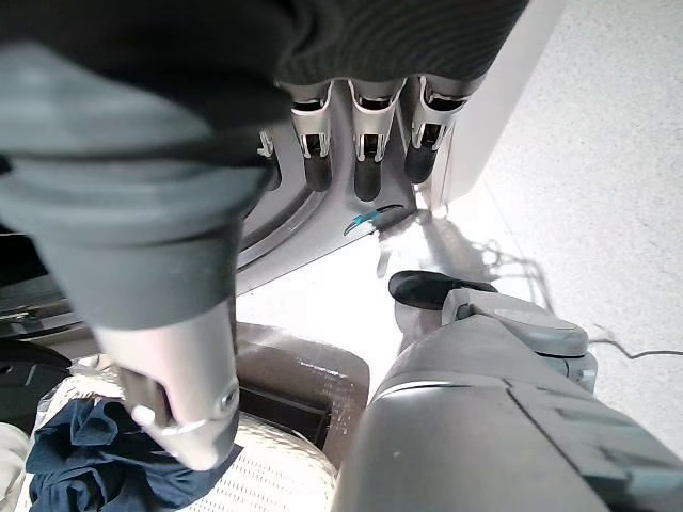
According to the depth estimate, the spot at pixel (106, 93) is 4.2 cm from the camera.
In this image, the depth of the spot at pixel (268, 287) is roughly 71.9 cm.
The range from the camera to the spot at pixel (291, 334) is 70.0 cm.
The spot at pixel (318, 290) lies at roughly 69.0 cm from the camera.
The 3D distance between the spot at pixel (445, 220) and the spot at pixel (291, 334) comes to 37.8 cm.
